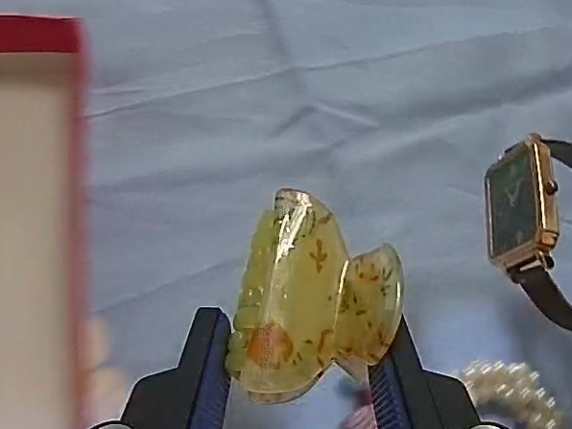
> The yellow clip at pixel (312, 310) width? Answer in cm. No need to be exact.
3 cm
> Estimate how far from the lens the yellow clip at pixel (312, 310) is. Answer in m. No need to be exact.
0.11 m
